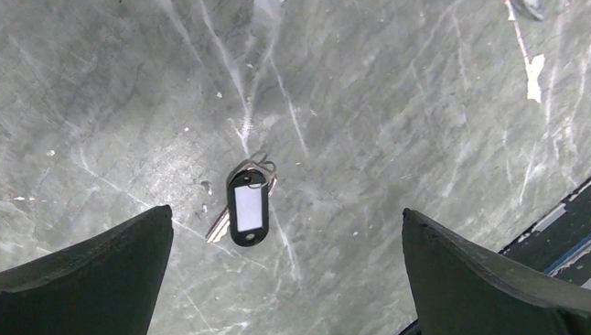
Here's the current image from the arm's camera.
- the point at x=245, y=116 depth from viewpoint: 198 millimeters.
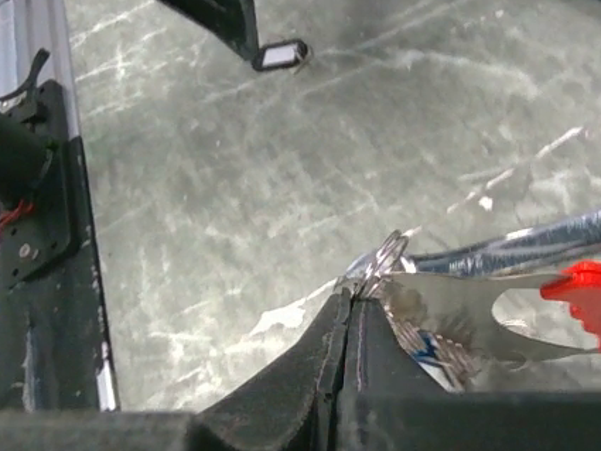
- the point at x=364, y=44 depth from viewpoint: 411 millimeters.
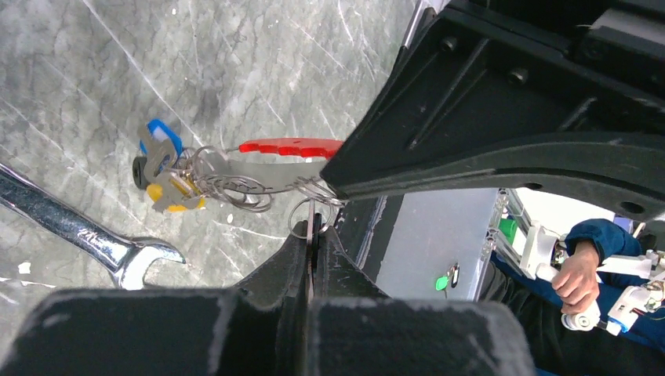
- the point at x=278, y=51 depth from viewpoint: 322 millimeters.
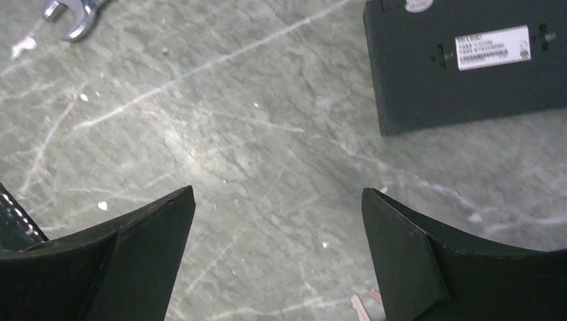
- the point at x=351, y=140 depth from viewpoint: 241 millimeters.
